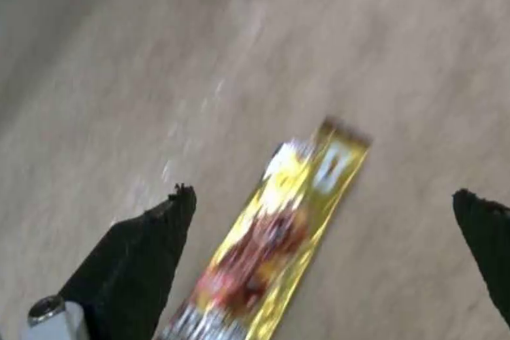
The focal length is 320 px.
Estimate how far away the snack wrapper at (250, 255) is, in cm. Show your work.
Actual size ~ 7.1 cm
Edge pixels: (224, 240), (298, 282)
Size in pixels = sqrt((298 - 224)**2 + (282 - 240)**2) = 85 px
Distance from the camera = focal length * actual size / size in pixels = 320 * 7.1 / 85 = 26.7 cm
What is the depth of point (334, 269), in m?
0.270
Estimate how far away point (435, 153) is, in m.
0.300
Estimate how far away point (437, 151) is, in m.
0.301
